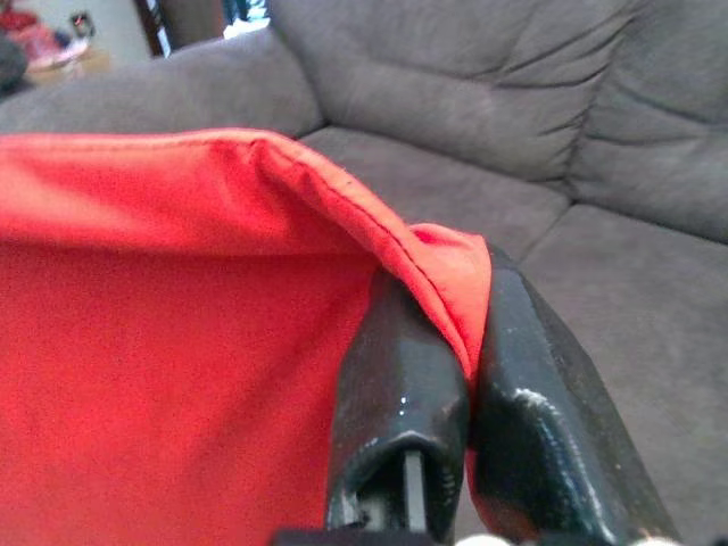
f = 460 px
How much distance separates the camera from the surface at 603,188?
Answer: 64.0 cm
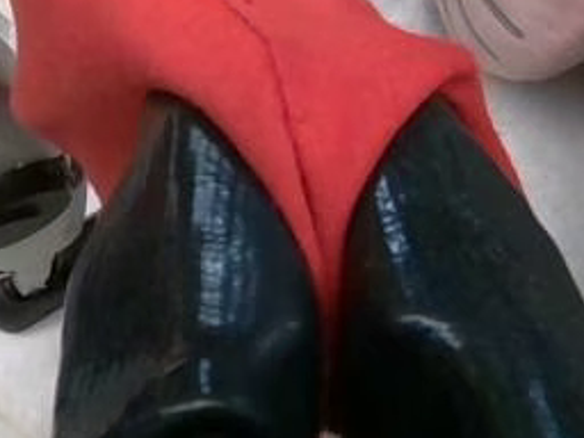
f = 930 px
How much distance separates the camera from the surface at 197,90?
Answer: 6.9 cm
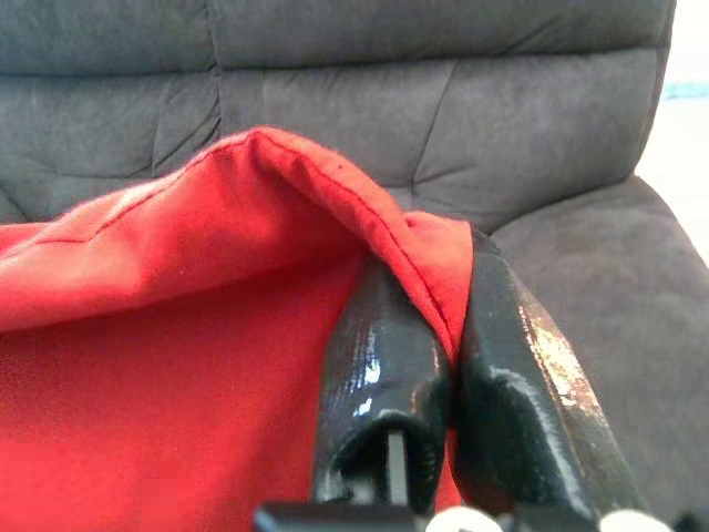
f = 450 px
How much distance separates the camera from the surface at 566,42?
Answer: 60.9 cm
